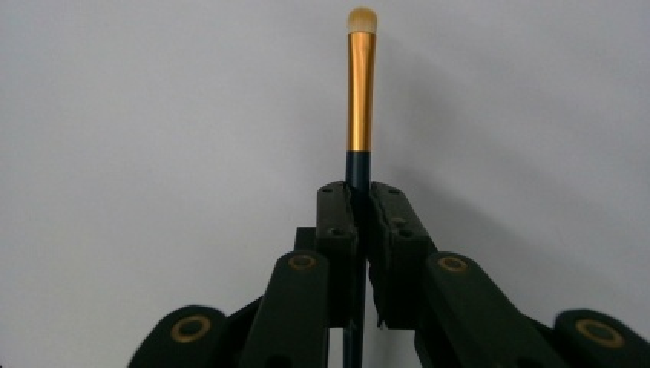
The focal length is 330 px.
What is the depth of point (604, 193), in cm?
11.9
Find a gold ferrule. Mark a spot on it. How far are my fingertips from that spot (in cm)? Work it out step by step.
Where the fingertips would meet: pixel (350, 203), depth ≈ 11.2 cm
Gold ferrule: pixel (359, 39), depth ≈ 8.2 cm
Ahead = object depth - fingertip depth = 8.2 - 11.2 = -3.0 cm
Right of the fingertips ≈ 0.0 cm
Down from the fingertips ≈ -4.2 cm
Total distance = √(ahead² + right² + down²) = √((-3.0)² + 0.0² + (-4.2)²) = 5.2 cm
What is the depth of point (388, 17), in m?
0.141
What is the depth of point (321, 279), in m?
0.062
